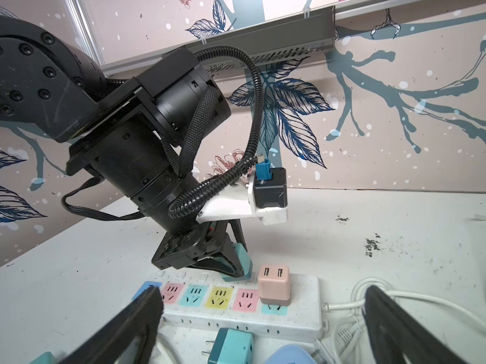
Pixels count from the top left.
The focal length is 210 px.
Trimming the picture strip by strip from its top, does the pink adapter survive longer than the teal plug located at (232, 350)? no
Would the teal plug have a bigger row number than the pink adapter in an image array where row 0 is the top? yes
